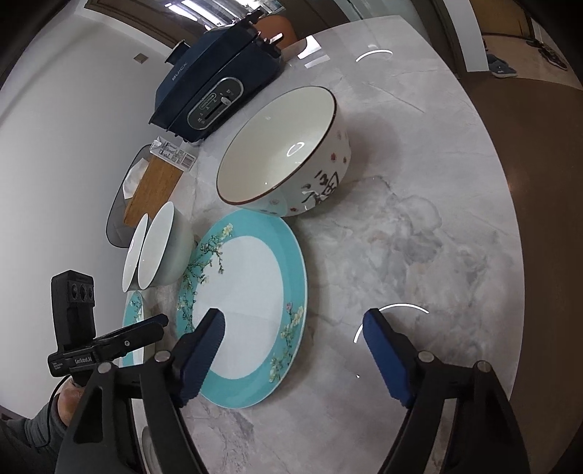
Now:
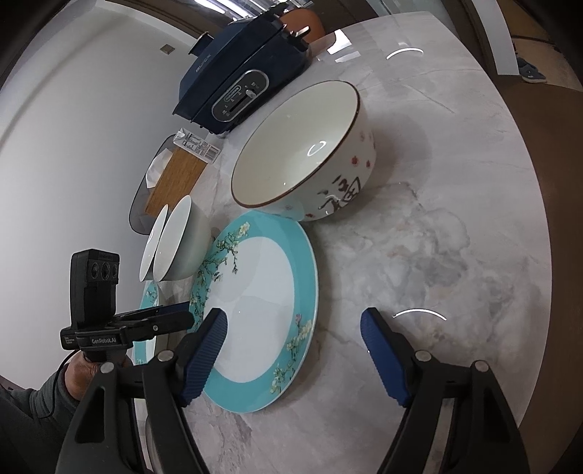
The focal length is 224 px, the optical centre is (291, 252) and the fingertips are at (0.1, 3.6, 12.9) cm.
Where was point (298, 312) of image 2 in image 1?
[289, 301]
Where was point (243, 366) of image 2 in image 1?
[239, 361]
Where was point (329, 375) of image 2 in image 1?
[324, 357]
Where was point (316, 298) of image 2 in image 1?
[305, 286]
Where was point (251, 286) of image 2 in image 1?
[240, 283]
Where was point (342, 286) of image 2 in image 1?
[328, 273]
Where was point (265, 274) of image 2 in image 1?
[252, 270]
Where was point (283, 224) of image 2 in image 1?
[268, 221]
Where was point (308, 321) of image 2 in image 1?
[299, 308]
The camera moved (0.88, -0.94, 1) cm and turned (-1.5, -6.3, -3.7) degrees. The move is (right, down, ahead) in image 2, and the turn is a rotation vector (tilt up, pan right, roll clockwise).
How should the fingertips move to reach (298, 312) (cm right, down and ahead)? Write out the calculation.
Match in image 1: (289, 301)
Lens distortion: too large to triangulate
Depth by eye: about 14.6 cm
Right of the camera = (x - centre x) * depth / focal length = (298 - 291) * 14.6 / 224 = 0.5 cm
Down from the camera = (y - centre y) * depth / focal length = (312 - 252) * 14.6 / 224 = 3.9 cm
Offset = (right, down, depth) - fingertips = (0.5, 3.9, 14.6) - (0.1, 3.6, 12.9) = (0.4, 0.3, 1.7) cm
Is that point where the fingertips would close? no
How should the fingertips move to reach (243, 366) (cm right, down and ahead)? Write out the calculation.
Match in image 1: (239, 361)
Lens distortion: too large to triangulate
Depth by eye: about 16.7 cm
Right of the camera: about -4.0 cm
Down from the camera: about 9.5 cm
Offset = (right, down, depth) - fingertips = (-4.0, 9.5, 16.7) - (0.1, 3.6, 12.9) = (-4.1, 5.9, 3.8) cm
Is that point where the fingertips would close? no
